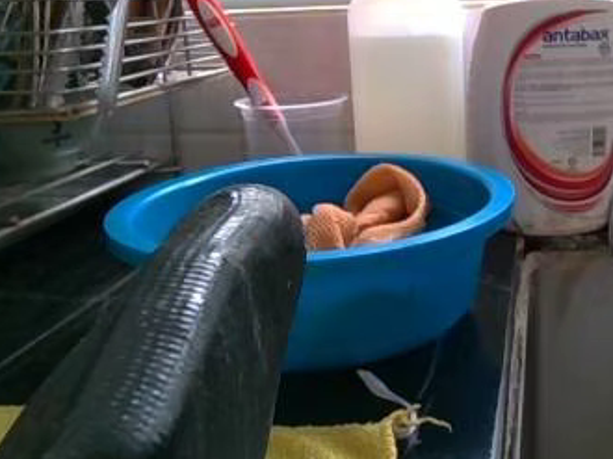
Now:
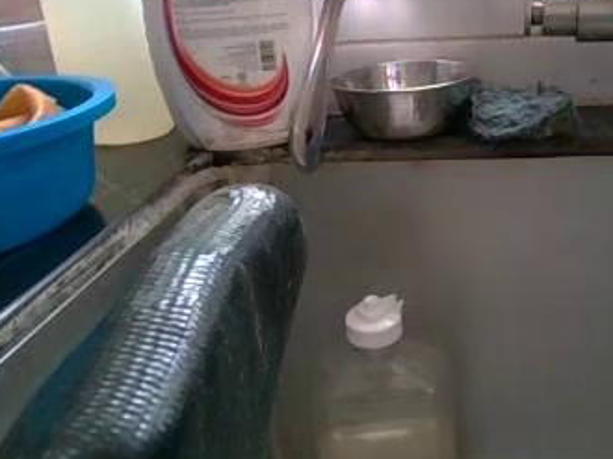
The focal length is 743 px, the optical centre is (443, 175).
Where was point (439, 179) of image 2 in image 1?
out of view
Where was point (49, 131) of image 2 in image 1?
[498, 218]
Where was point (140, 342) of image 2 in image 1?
on the gripper
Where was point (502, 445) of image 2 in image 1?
out of view
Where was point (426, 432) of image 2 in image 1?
out of view
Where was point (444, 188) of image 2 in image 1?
out of view
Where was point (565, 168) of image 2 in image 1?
out of view
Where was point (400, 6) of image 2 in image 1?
out of view
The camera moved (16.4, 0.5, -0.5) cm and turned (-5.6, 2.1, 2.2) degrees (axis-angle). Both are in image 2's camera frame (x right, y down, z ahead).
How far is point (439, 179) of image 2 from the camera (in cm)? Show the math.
Match in image 1: out of view, so can't triangulate
Estimated depth: about 41.8 cm
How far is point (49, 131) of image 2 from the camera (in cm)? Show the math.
Match in image 1: (498, 218)
Lens distortion: small
Corrected for the turn = (498, 218) rotated by (5.6, -2.1, -2.2) degrees = (471, 144)
Disparity in x = 471 - 49 = 422 px
Pixels from centre = 471 - 443 = 28 px
Depth = (focal length * move right - pixels from centre * move ahead) / disparity = (743 * 16.4 - 28 * (-0.5)) / 422 = (12185.2 - (-14)) / 422 = 12199.2 / 422 = 28.9 cm
